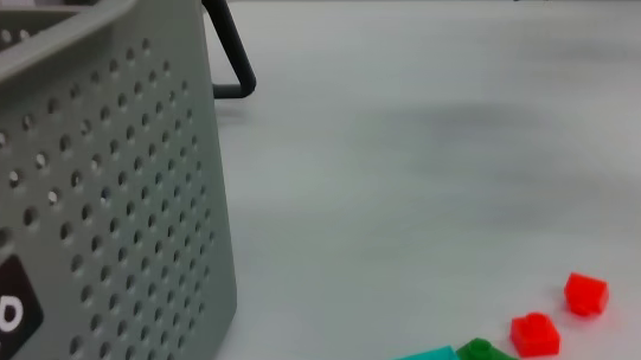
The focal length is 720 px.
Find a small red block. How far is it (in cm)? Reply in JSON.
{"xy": [533, 332], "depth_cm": 29.9}
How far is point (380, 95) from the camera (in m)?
0.55
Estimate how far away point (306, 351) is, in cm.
31.3
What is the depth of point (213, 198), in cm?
28.3
